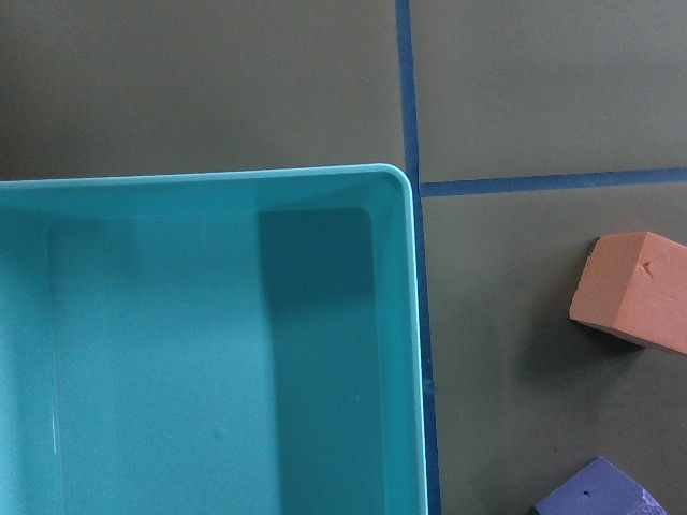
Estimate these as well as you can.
Q: Find the depth of point (18, 138). In mm, please. Leave out the unit.
A: 337
Q: How far off is point (77, 85) from whoever took this picture (mm)? Leave out the unit.
A: 338
Q: how far between point (361, 391) and point (18, 138)
In mm, please. Leave out the unit.
A: 290
Q: Checking: how far is point (620, 163) from my camera right now (mm)? Leave out the unit.
A: 353
Q: Please report the distance between the lens and point (651, 397). In mm, please. Leave out the unit.
A: 355
Q: Next, the distance between point (77, 85) and point (620, 163). In mm, please. Leave out the unit.
A: 380
Q: Estimate depth: point (164, 357). In mm, please. Leave out the unit.
A: 339
Q: how far away is point (648, 399) from the camera in this shot
In mm, please. Leave out the unit.
A: 355
